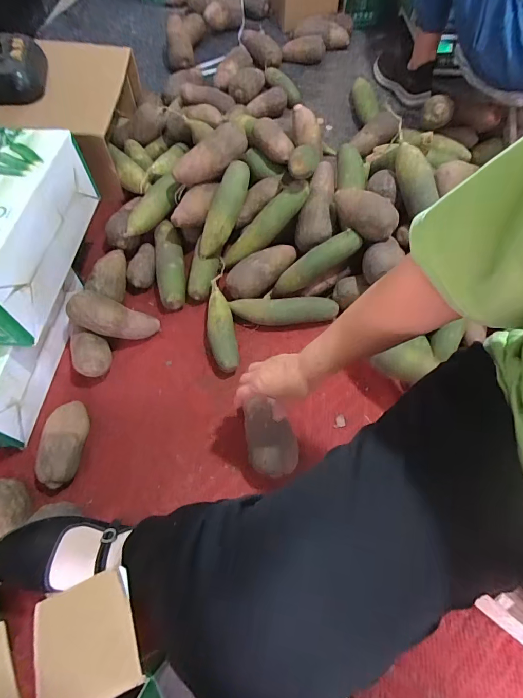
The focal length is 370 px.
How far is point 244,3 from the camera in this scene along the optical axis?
4.231 feet

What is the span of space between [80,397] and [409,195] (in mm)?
736

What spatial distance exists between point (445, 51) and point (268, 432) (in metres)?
1.34

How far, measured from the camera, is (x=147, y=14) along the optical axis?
4.330 feet

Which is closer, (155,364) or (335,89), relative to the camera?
(155,364)

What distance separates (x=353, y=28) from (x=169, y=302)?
1248mm

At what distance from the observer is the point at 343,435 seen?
2.140 feet

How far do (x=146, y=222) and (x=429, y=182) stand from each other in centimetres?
55.9

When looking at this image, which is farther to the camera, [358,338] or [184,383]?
[184,383]

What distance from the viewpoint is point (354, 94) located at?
43.89 inches

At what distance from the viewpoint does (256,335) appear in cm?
74.8

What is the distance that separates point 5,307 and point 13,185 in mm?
202

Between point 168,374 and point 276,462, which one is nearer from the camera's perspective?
point 276,462

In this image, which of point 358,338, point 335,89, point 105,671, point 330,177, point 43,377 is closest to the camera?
point 105,671

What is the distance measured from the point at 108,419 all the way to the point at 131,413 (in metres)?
0.04

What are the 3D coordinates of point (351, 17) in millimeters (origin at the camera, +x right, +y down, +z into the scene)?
(318, -1170, 1297)

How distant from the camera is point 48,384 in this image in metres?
0.70

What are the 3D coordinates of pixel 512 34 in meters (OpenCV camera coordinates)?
(0.510, -0.638, 0.746)

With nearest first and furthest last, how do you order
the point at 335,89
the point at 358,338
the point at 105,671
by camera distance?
the point at 105,671 → the point at 358,338 → the point at 335,89

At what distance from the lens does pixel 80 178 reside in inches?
26.53

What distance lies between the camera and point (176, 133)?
2.976ft

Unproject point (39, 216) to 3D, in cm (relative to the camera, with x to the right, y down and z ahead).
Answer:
(-34.5, -20.7, 57.2)

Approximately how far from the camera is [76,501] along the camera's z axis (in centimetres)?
59.5
